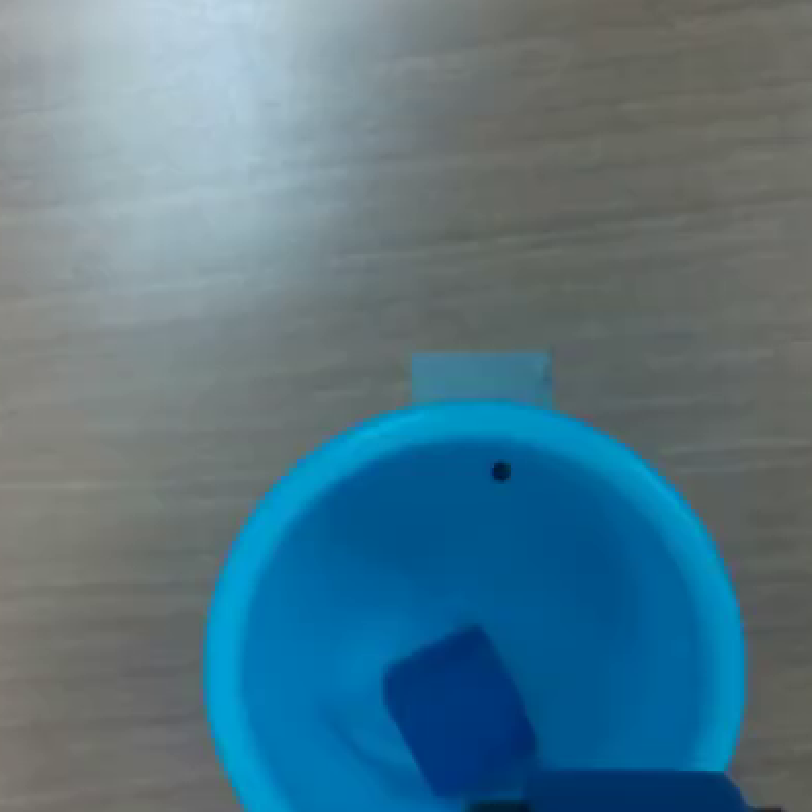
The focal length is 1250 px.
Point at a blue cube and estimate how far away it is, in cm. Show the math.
Position in the image: (454, 704)
Edge pixels: (410, 748), (517, 691)
Size in pixels = sqrt((517 - 410)^2 + (748 - 691)^2) = 121 px
Real size: about 2.7 cm
Distance = focal length * real size / size in pixels = 1250 * 2.7 / 121 = 27.9 cm
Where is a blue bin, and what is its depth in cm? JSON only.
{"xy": [499, 519], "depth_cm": 29.6}
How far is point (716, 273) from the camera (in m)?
0.30
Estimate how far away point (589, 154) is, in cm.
29.8
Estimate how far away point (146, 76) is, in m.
0.30
